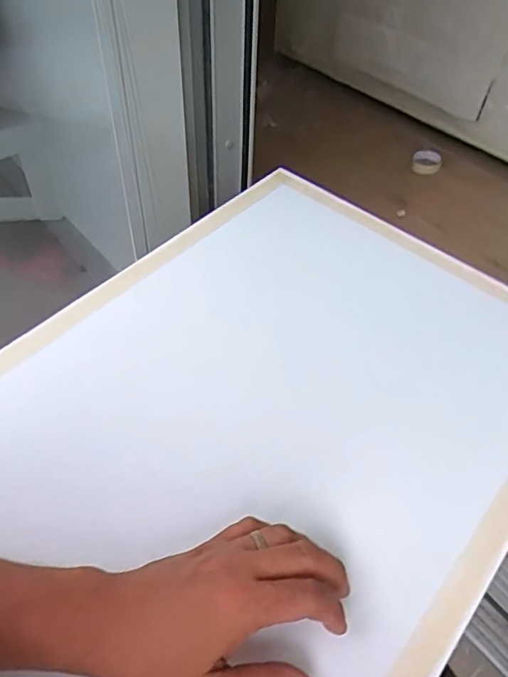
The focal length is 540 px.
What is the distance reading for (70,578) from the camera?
1.104 ft

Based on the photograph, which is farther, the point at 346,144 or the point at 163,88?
the point at 346,144

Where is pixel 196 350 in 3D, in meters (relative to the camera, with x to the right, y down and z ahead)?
(-0.062, 0.013, 0.584)

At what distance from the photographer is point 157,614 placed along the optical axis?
1.011ft

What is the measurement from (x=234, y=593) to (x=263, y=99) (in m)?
1.556

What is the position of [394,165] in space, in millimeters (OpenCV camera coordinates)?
(379, -468, 1461)

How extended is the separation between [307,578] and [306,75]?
1587 mm

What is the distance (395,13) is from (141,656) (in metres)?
1.569

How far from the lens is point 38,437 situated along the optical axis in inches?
20.47

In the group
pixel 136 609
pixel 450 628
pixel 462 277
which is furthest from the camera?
pixel 462 277

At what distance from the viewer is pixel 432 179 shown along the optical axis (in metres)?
1.418

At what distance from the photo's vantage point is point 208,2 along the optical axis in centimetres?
54.1

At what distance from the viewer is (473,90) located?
1.373 meters

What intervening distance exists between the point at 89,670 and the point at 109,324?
313 millimetres

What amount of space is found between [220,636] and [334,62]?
159.9cm

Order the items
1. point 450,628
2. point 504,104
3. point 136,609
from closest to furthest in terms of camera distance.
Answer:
1. point 136,609
2. point 450,628
3. point 504,104

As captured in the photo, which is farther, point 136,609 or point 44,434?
point 44,434

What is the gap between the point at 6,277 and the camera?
47.29 inches

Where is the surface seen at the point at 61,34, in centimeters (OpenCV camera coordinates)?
(-33.1, -52.4, 93.2)

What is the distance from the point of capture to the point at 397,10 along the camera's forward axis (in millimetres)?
1404

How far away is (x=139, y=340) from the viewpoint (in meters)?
0.558

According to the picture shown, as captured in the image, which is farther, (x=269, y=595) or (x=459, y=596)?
(x=459, y=596)

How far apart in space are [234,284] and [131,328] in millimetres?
120
